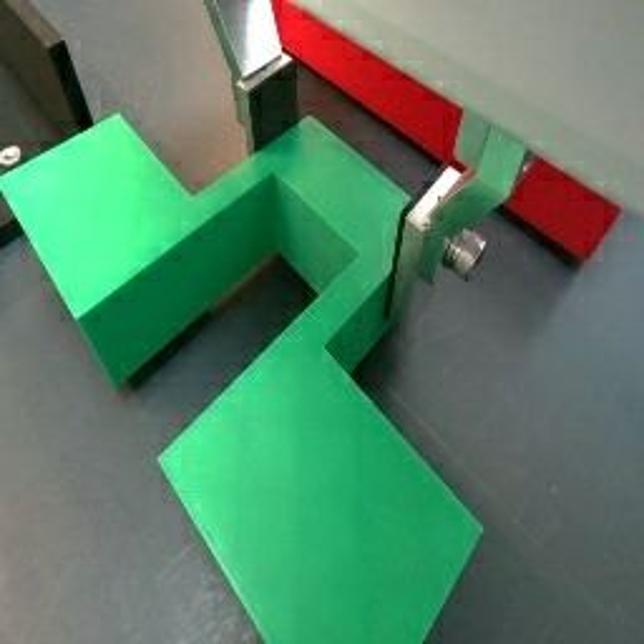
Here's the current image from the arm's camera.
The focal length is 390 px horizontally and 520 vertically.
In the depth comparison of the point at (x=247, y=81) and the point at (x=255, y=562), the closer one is the point at (x=255, y=562).
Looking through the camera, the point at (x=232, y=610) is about 11.0 cm away.
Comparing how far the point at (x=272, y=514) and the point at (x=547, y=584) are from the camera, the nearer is the point at (x=272, y=514).
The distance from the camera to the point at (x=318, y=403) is 10.6 cm.
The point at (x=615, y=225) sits 18.6 cm from the camera.
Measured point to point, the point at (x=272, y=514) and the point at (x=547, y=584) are 8.7 cm apart.
